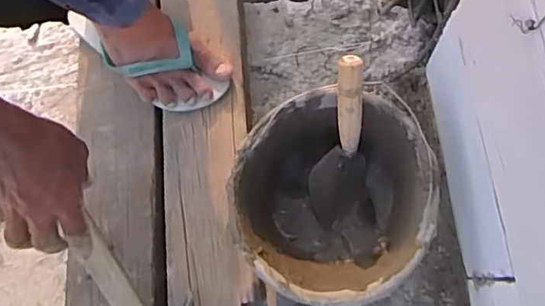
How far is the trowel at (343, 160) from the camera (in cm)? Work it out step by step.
Edge pixels: (340, 57), (340, 220)
Physical size ≈ 21.0 cm
Size in pixels = 220 − 57 = 163 px
Focal length ≈ 550 px
Depth = focal length × physical size ÷ size in pixels = 550 × 21.0 ÷ 163 = 70.9 cm
